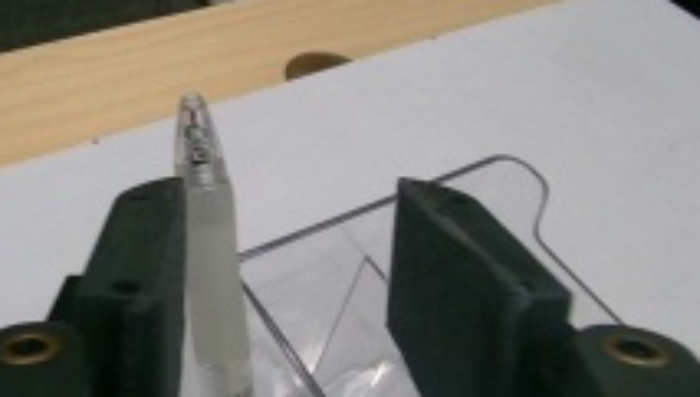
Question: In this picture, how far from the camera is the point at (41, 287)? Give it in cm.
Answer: 24.5 centimetres.

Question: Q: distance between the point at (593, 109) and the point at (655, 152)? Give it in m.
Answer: 0.038 metres.

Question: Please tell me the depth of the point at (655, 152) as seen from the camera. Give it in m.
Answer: 0.391 metres.

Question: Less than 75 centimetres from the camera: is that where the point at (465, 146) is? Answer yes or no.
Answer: Yes.

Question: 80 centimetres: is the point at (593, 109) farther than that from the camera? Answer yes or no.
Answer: No.

